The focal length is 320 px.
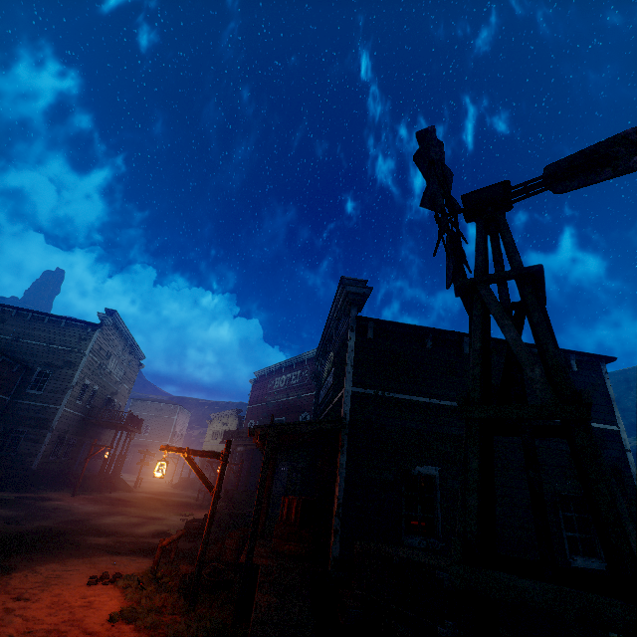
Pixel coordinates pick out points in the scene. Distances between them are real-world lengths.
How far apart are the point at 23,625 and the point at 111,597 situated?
1.78m

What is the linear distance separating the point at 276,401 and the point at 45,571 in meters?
23.5

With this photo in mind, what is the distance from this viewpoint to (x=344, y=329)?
1064 centimetres

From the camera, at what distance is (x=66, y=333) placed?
926 inches

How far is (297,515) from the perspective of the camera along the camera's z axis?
8297 millimetres

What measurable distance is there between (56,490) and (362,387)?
81.3ft

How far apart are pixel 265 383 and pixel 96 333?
16.3 metres

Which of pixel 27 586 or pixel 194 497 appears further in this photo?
pixel 194 497

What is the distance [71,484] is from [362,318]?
26.9 metres

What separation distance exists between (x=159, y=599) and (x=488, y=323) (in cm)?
842

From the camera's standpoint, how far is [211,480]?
30.3 m

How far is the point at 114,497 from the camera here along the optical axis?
22.0 meters

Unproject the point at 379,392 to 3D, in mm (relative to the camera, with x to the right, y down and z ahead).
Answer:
(1671, 2024, 8695)

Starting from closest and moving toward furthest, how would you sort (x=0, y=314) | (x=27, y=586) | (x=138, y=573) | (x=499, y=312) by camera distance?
(x=499, y=312)
(x=27, y=586)
(x=138, y=573)
(x=0, y=314)

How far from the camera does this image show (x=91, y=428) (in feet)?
89.3

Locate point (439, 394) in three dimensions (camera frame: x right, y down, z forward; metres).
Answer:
(3.37, 2.12, 8.88)

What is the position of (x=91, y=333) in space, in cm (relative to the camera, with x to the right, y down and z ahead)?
(-1715, 116, 2402)

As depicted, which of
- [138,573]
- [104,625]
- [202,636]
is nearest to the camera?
[202,636]

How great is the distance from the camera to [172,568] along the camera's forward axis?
8688mm

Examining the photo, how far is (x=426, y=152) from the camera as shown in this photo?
15.0 ft

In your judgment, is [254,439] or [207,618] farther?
[254,439]

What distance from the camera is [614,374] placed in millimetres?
58844

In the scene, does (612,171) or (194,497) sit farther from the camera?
(194,497)
